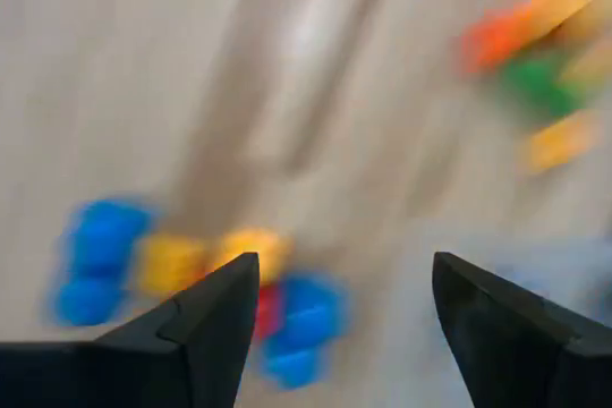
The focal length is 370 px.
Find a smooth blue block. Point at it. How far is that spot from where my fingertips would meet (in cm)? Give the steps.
Where the fingertips would meet: at (350, 271), depth ~ 11.0 cm
Smooth blue block: at (88, 300), depth ~ 19.1 cm
Ahead = object depth - fingertip depth = 19.1 - 11.0 = 8.1 cm
Right of the fingertips ~ -13.0 cm
Down from the fingertips ~ 3.0 cm
Distance = sqrt(ahead**2 + right**2 + down**2) = sqrt(8.1**2 + (-13.0)**2 + 3.0**2) = 15.6 cm
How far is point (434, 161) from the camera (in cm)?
28.9
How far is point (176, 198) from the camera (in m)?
0.246
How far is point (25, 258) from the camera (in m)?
0.229
